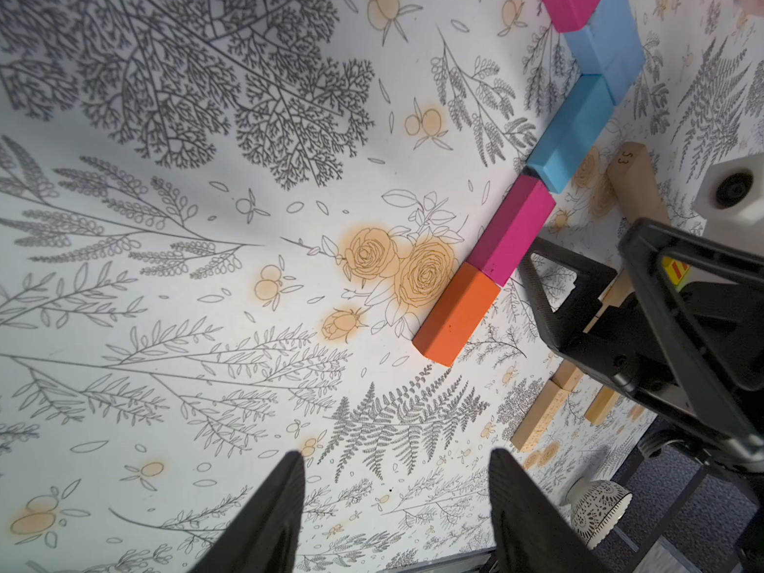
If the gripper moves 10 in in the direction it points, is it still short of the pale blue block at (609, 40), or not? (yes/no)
No.

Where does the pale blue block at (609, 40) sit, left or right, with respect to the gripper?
right

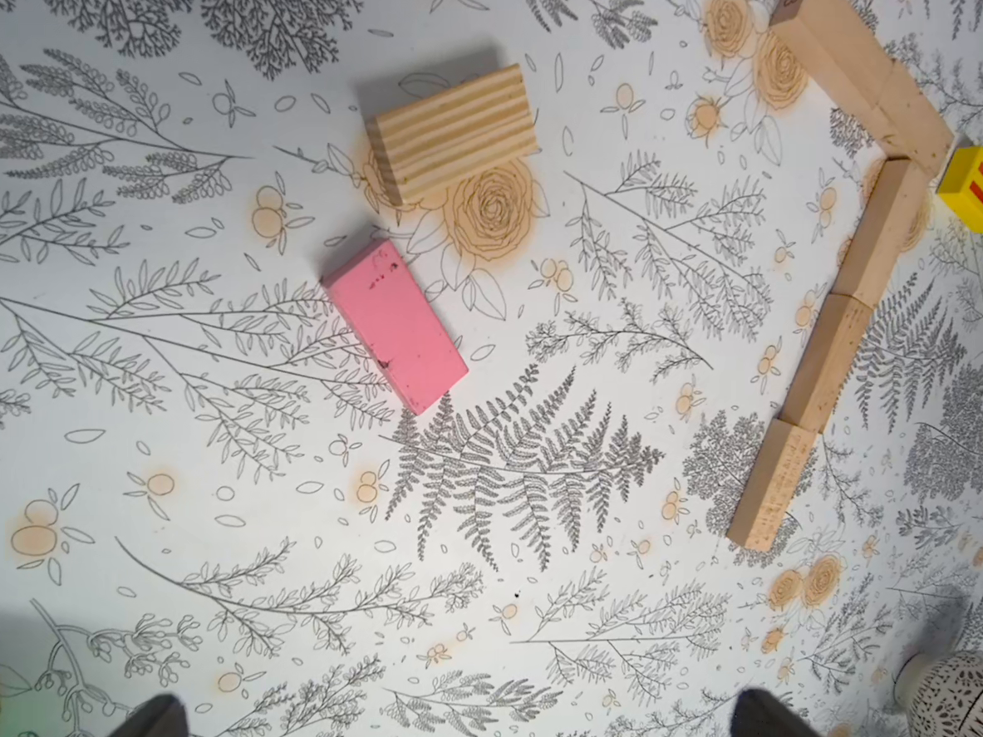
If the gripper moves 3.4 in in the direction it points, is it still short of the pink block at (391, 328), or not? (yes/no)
Yes.

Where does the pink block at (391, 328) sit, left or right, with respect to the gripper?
left

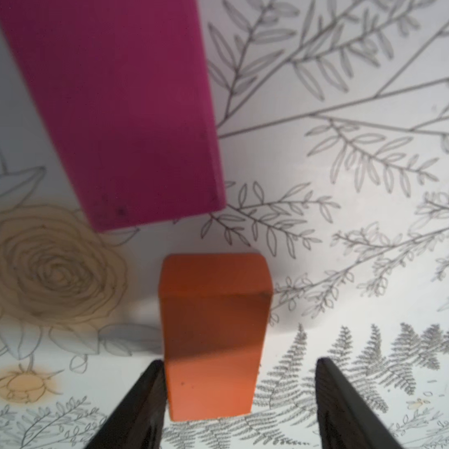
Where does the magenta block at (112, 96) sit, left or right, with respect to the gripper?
left

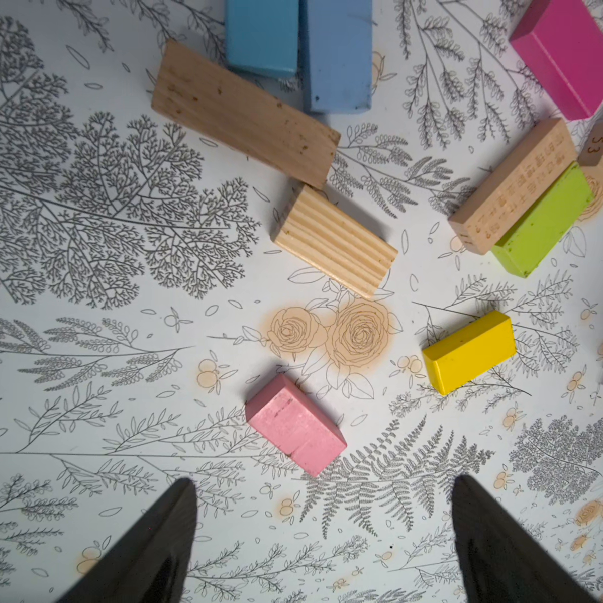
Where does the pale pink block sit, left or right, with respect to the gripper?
left

